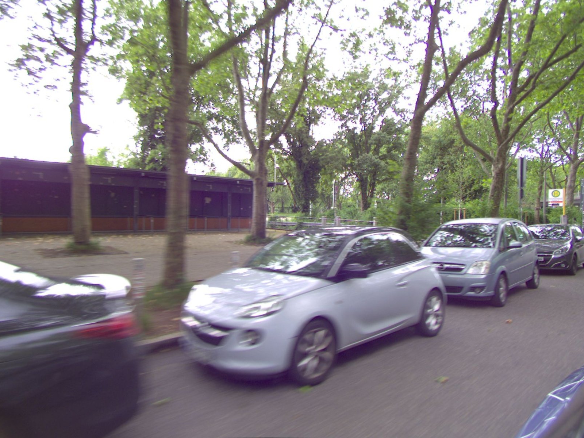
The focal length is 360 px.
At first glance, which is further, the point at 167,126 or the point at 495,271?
the point at 495,271

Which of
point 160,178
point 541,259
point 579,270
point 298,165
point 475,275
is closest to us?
point 475,275

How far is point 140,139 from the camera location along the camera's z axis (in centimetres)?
2820

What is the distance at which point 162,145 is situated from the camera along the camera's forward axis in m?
28.1

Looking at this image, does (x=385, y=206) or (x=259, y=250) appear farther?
(x=385, y=206)

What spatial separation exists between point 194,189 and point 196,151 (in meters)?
11.0

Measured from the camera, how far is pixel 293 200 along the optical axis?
1562 inches

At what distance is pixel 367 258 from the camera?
486 centimetres

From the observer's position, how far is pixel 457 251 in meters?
7.10

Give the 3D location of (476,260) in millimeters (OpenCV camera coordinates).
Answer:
(3290, 717, 6718)

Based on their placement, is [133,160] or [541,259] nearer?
[541,259]

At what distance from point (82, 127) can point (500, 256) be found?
453 inches

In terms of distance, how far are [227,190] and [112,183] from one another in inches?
277

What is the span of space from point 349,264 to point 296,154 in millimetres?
32952

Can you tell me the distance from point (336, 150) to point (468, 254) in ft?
92.9

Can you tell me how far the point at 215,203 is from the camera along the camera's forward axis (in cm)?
2402

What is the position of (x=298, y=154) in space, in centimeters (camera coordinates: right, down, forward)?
(63, -639, 3745)

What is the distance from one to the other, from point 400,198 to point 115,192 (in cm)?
1578

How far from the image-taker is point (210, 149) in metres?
36.7

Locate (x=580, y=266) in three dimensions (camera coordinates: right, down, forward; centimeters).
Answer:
(943, 149, 1256)

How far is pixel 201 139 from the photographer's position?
35709 millimetres

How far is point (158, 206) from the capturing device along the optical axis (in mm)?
21299

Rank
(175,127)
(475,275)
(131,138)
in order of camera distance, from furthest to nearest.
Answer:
(131,138) > (475,275) > (175,127)
